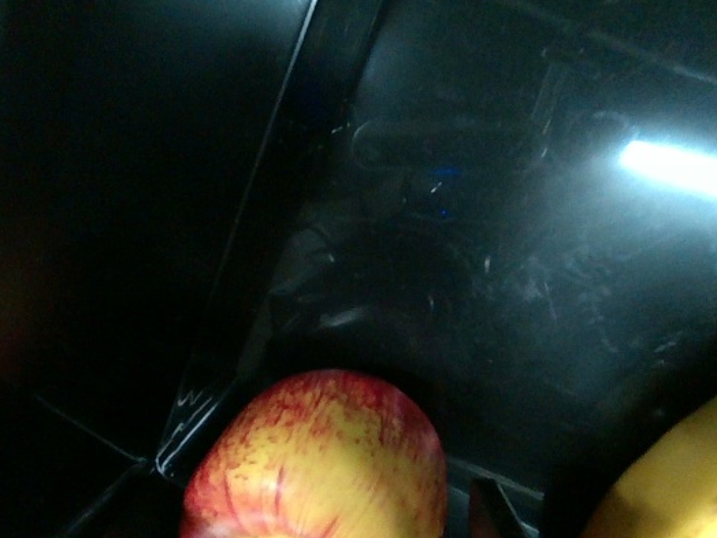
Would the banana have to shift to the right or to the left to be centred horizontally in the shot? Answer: left
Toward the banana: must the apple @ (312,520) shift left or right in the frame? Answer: right
